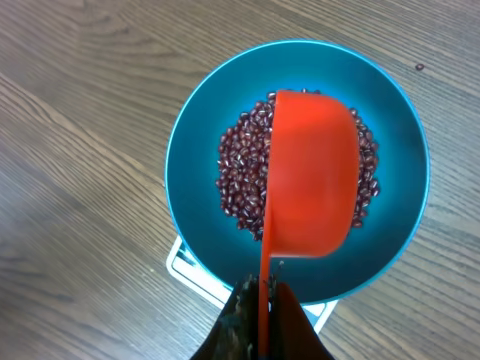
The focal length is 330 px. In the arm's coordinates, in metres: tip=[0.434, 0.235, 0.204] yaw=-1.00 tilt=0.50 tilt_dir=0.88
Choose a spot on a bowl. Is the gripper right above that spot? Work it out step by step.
Bowl: pixel (288, 64)
Spot straight below the gripper: (309, 227)
Offset right in the picture ≈ -0.010 m
Offset up in the picture ≈ 0.121 m
Picture right, in the arm's axes = (cos(yaw), sin(yaw)) = (cos(-1.00), sin(-1.00)) = (0.540, -0.841)
Picture up, in the arm's axes = (-sin(yaw), cos(yaw)) = (0.841, 0.540)
Move = offset right × picture right + offset up × picture up = -0.010 × (0.540, -0.841) + 0.121 × (0.841, 0.540) = (0.096, 0.074) m
Goal = tip + move = (0.434, 0.235) + (0.096, 0.074) = (0.530, 0.309) m
Distance to move = √(0.096² + 0.074²) = 0.121 m
Lined up (within 0.02 m)? 0.121 ≥ 0.02, so no
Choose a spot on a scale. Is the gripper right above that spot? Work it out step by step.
Scale: pixel (186, 269)
Spot straight below the gripper: (309, 227)
Offset right in the picture ≈ -0.115 m
Offset up in the picture ≈ -0.040 m
Picture right, in the arm's axes = (cos(yaw), sin(yaw)) = (cos(-1.00), sin(-1.00)) = (0.540, -0.841)
Picture up, in the arm's axes = (-sin(yaw), cos(yaw)) = (0.841, 0.540)
Move = offset right × picture right + offset up × picture up = -0.115 × (0.540, -0.841) + (-0.040) × (0.841, 0.540) = (-0.096, 0.075) m
Goal = tip + move = (0.434, 0.235) + (-0.096, 0.075) = (0.338, 0.310) m
Distance to move = √((-0.096)² + 0.075²) = 0.122 m
Lined up (within 0.02 m)? 0.122 ≥ 0.02, so no
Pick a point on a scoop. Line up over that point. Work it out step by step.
Scoop: pixel (312, 175)
Spot straight below the gripper: (309, 227)
Offset right in the picture ≈ 0.012 m
Offset up in the picture ≈ 0.035 m
Picture right, in the arm's axes = (cos(yaw), sin(yaw)) = (cos(-1.00), sin(-1.00)) = (0.540, -0.841)
Picture up, in the arm's axes = (-sin(yaw), cos(yaw)) = (0.841, 0.540)
Move = offset right × picture right + offset up × picture up = 0.012 × (0.540, -0.841) + 0.035 × (0.841, 0.540) = (0.036, 0.009) m
Goal = tip + move = (0.434, 0.235) + (0.036, 0.009) = (0.470, 0.244) m
Distance to move = √(0.036² + 0.009²) = 0.037 m
Lined up before moving (within 0.02 m)? 0.037 ≥ 0.02, so no
